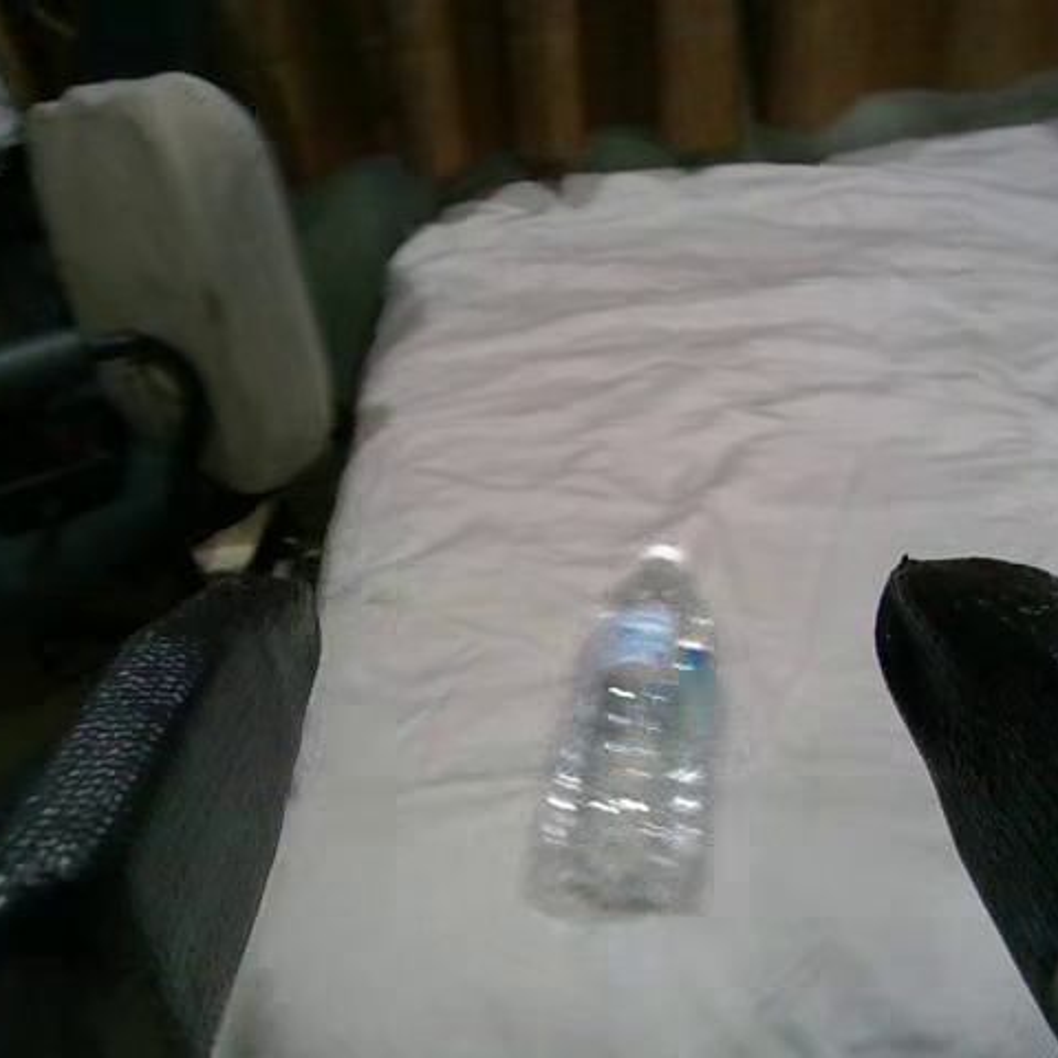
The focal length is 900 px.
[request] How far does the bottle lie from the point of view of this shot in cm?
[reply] 43.9 centimeters
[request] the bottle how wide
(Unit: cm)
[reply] 7.3 centimeters
